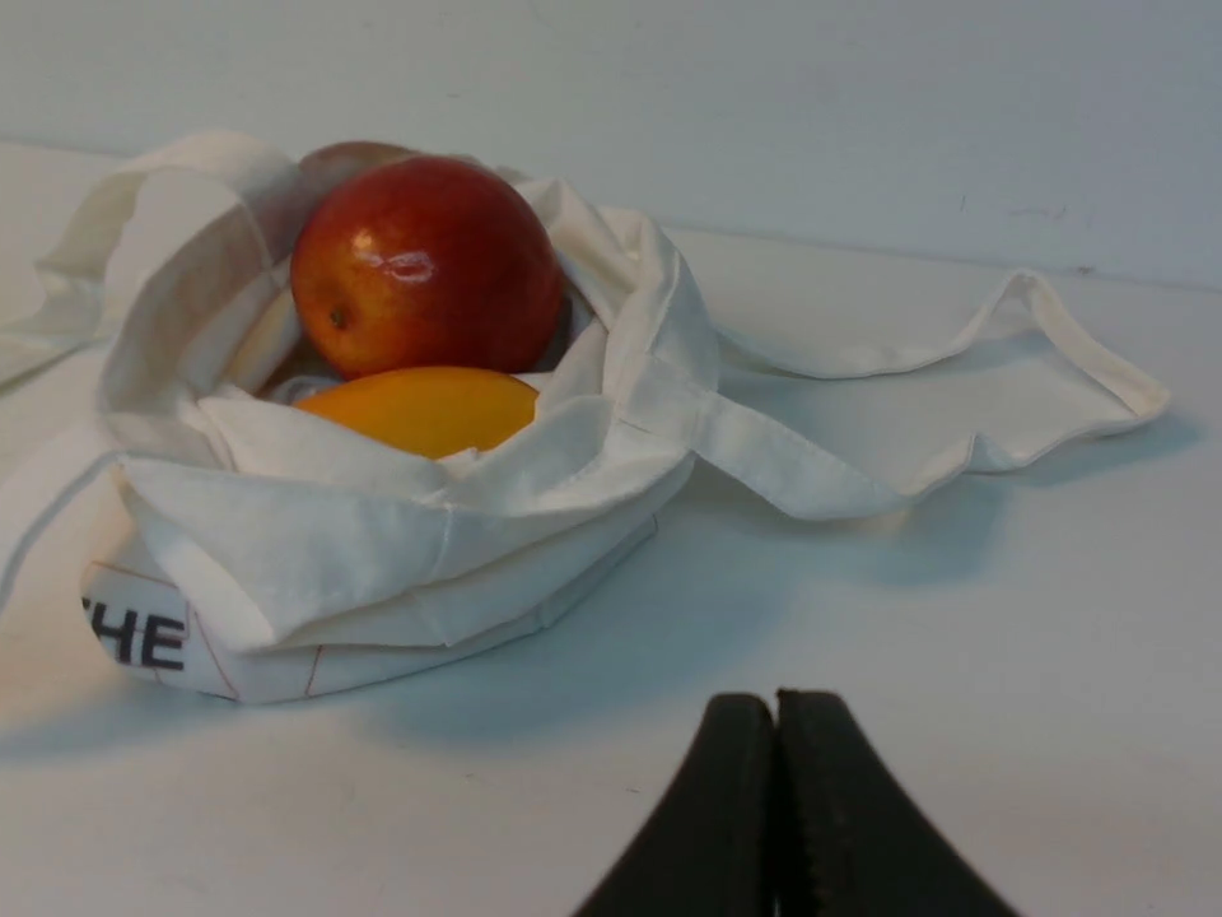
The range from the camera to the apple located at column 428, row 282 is 0.35m.
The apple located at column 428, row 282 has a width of 0.08m.
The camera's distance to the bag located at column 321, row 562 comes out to 0.27m.
